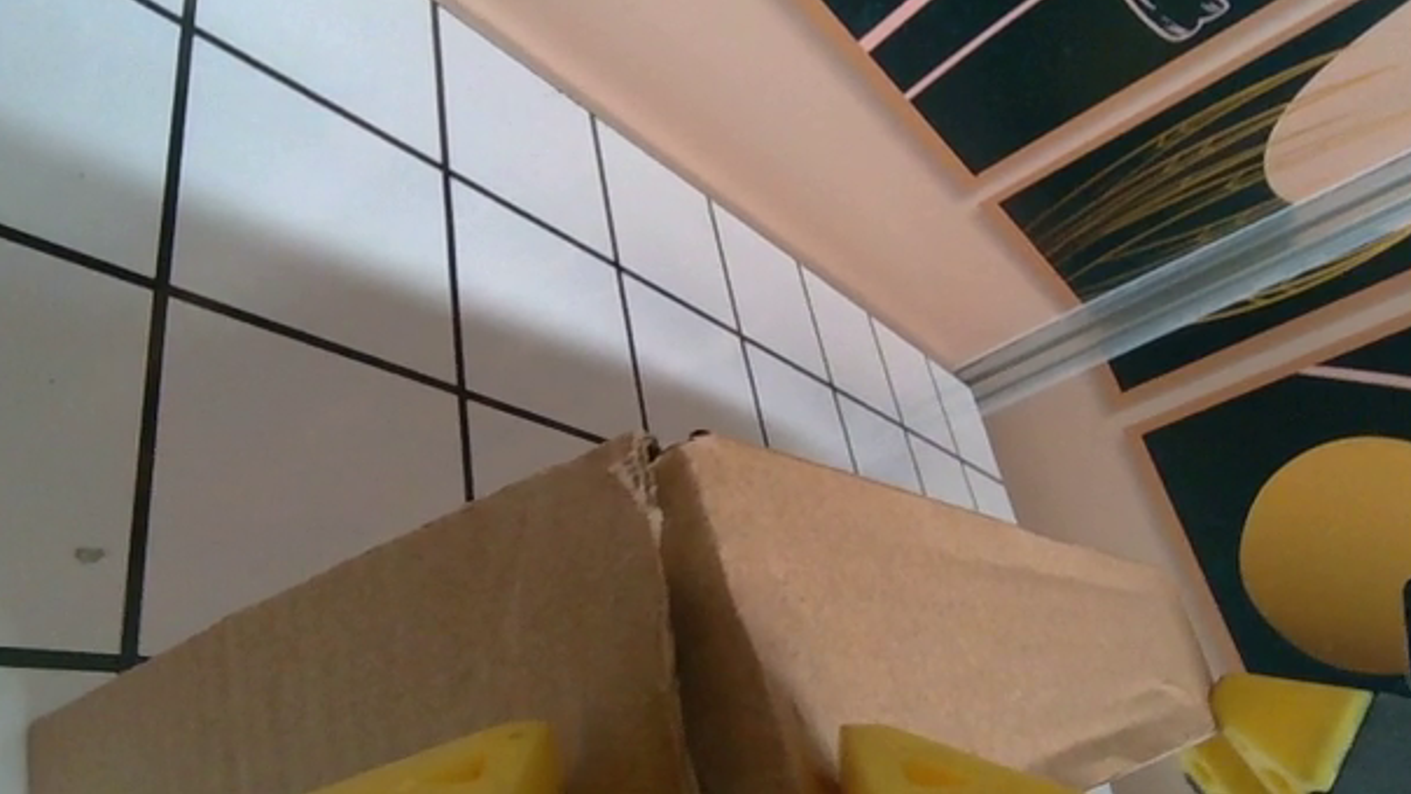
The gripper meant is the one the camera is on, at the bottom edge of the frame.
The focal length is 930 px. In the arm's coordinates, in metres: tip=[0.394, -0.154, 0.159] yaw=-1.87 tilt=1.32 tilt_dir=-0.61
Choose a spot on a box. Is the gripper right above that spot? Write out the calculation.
Box: at (709, 603)
Spot straight below the gripper: (689, 771)
Error right in the picture ≈ -0.004 m
Error up in the picture ≈ 0.014 m
Picture right, in the arm's axes = (cos(yaw), sin(yaw)) = (cos(-1.87), sin(-1.87)) = (-0.295, -0.956)
Picture up, in the arm's axes = (-sin(yaw), cos(yaw)) = (0.956, -0.295)
Move = error right × picture right + error up × picture up = -0.004 × (-0.295, -0.956) + 0.014 × (0.956, -0.295) = (0.015, 0.000) m
Target = tip + move = (0.394, -0.154) + (0.015, 0.000) = (0.409, -0.154) m
Distance to move = √(0.015² + 0.000²) = 0.015 m
Lined up (within 0.02 m)? 0.015 < 0.02, so yes
